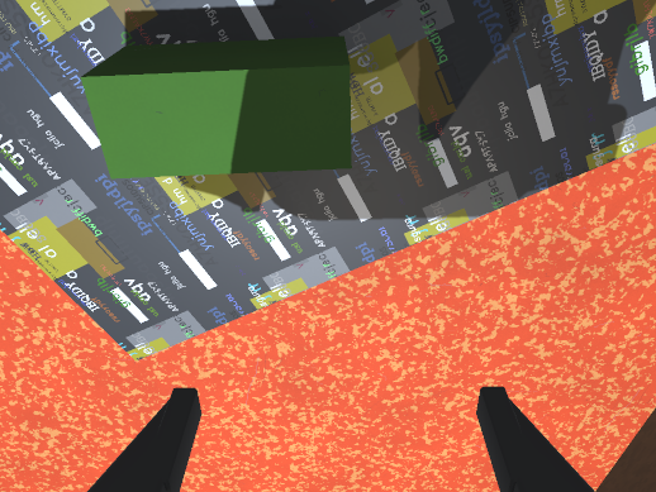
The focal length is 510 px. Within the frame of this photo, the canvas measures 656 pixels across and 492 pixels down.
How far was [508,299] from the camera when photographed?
0.241 metres

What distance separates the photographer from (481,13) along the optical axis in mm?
153

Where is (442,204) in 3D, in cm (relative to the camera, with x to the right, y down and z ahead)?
(4.3, -1.6, 18.9)

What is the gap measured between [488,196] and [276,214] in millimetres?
79

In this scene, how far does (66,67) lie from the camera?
0.160m

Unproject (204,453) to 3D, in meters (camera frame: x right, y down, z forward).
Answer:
(-0.073, 0.122, 0.303)

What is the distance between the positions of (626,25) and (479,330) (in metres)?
0.147

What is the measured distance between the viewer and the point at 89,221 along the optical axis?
0.629 ft

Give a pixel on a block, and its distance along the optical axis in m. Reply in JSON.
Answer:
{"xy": [223, 108], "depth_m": 0.132}

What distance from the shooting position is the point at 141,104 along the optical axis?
0.132 m

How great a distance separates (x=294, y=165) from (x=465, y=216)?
81 mm

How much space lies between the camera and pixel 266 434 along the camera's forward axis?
29.4 cm

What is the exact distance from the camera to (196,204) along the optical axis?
0.617 ft

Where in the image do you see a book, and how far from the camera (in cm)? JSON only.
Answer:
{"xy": [436, 96], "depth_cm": 16.7}

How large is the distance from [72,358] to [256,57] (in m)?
0.195

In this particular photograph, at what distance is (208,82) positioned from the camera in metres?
0.129
